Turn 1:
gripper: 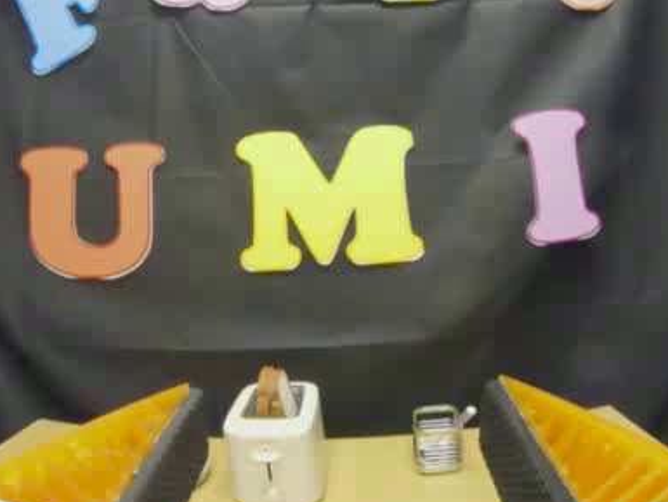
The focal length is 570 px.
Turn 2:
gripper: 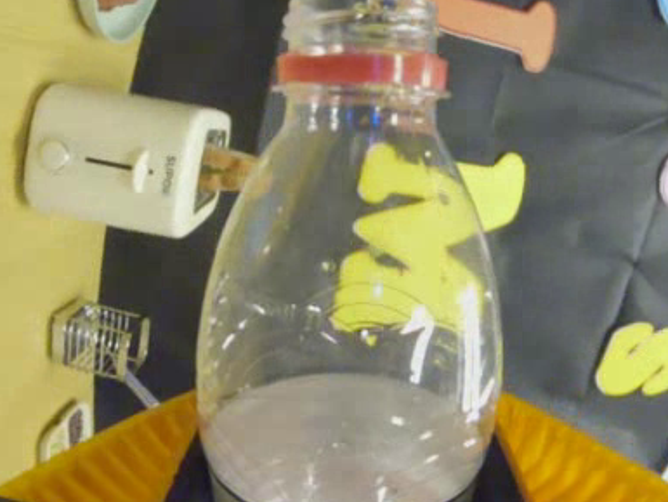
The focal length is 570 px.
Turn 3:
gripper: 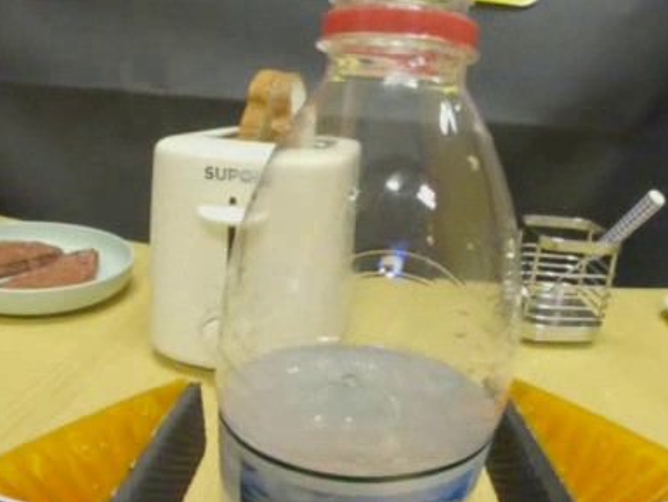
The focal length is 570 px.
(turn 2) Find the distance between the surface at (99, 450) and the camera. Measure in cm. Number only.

11.0

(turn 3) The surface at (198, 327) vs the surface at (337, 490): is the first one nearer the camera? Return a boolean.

false

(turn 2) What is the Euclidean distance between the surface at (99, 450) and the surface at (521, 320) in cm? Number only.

95.6

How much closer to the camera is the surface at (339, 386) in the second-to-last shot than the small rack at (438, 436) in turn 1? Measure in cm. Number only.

72.4

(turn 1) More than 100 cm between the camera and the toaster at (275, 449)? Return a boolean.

false

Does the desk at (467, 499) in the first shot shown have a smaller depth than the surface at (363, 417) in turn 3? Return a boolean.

false

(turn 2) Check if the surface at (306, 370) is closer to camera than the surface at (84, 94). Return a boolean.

true

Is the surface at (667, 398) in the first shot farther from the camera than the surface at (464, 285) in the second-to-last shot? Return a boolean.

true

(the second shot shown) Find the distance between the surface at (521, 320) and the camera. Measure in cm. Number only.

98.0

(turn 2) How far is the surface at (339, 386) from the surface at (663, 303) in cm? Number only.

116.2

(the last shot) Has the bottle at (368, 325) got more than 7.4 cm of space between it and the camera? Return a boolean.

true

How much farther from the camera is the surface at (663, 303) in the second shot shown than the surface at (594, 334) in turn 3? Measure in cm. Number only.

59.2

